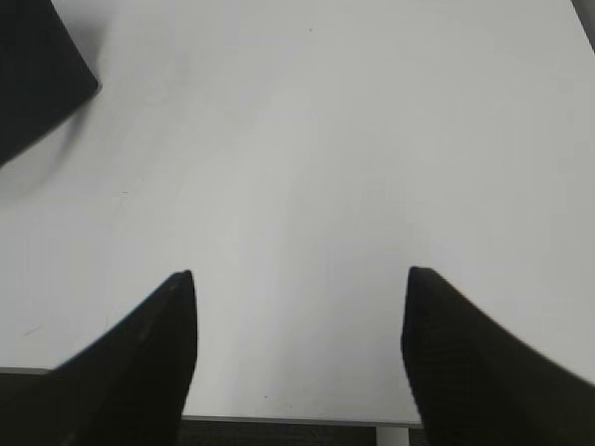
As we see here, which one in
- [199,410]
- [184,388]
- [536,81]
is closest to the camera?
[184,388]

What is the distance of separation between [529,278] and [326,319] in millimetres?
144

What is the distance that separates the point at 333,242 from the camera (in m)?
0.37

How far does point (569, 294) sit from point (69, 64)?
423mm

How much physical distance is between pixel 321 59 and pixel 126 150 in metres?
0.20

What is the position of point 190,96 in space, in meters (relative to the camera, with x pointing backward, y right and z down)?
(-0.454, -0.099, -0.119)

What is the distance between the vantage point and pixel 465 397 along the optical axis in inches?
3.36

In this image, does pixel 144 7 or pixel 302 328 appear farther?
pixel 144 7

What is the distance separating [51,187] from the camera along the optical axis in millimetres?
404

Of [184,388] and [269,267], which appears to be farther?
[269,267]

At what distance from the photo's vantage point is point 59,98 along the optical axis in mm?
413

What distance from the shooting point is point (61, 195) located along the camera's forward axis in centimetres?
40.0

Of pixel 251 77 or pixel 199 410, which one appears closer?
pixel 199 410

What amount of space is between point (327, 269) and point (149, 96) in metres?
0.24

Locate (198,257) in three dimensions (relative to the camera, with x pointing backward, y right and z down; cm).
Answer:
(-36.6, -7.3, 2.5)

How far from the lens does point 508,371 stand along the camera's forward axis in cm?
7.7

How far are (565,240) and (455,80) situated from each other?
17.9 cm

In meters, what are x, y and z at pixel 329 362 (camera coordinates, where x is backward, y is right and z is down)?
(-0.322, 0.021, 0.091)

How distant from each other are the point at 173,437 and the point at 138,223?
30.0cm

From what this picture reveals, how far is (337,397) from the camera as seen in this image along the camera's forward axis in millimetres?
311

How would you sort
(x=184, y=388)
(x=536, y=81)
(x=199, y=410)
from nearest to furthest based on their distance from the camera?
(x=184, y=388), (x=199, y=410), (x=536, y=81)

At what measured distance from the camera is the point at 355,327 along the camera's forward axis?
333 millimetres

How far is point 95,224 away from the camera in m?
0.39
